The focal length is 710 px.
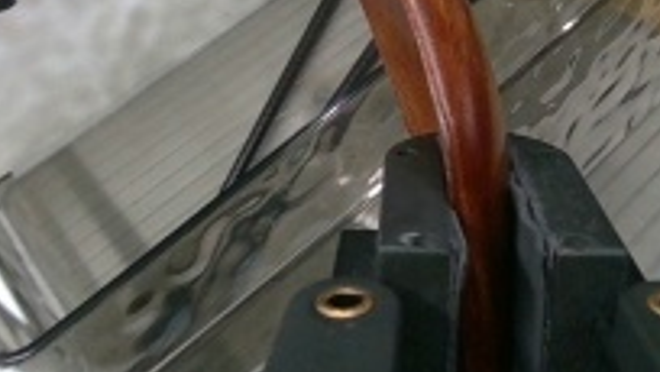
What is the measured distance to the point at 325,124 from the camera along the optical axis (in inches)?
7.28

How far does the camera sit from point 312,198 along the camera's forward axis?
19.5 cm

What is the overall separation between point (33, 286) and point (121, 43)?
0.107 meters

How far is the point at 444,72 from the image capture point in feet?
0.283

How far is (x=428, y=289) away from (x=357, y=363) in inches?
0.59

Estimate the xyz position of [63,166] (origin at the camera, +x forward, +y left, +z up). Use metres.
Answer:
(0.310, 0.112, 0.009)

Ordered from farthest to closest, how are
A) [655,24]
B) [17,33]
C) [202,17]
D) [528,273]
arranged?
[202,17] → [17,33] → [655,24] → [528,273]

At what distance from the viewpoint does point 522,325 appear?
0.259ft

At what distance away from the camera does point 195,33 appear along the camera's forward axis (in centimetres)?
32.7

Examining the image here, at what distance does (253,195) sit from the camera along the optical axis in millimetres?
180

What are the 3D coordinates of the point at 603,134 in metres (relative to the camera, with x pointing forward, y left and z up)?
(0.235, -0.095, 0.018)

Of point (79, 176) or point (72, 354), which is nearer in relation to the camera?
point (72, 354)

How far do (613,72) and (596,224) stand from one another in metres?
0.158

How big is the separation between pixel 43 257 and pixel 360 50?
0.496 feet

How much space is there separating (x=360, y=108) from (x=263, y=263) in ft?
0.163

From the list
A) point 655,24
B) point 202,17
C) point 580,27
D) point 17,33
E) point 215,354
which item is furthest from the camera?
point 202,17

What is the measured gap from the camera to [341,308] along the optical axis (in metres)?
0.069

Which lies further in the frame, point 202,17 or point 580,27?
point 202,17

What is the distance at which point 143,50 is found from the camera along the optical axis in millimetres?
316

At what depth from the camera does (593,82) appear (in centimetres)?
20.9

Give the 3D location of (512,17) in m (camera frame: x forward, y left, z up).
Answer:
(0.212, -0.057, 0.053)

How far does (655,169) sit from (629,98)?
2.6 cm

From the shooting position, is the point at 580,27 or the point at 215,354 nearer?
the point at 215,354
